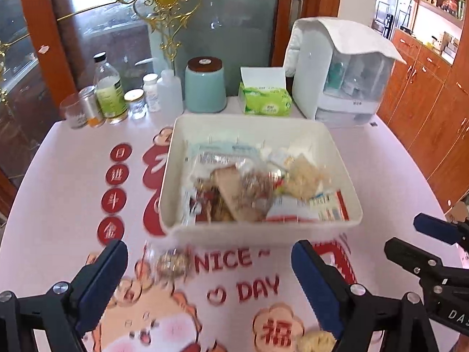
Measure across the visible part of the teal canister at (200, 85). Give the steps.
Real size ~ 10.1 cm
Edge pixels: (184, 85), (225, 85)
Apparent size = 225 - 184 = 41 px
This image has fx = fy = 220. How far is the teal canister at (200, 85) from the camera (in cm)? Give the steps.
Distance = focal length * real size / apparent size = 220 * 10.1 / 41 = 54.2 cm
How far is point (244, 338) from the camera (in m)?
0.260
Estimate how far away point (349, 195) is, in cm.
32.1
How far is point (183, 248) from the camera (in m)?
0.351
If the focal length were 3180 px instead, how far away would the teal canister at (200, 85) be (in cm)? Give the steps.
Distance = focal length * real size / apparent size = 3180 * 10.1 / 41 = 783.4 cm
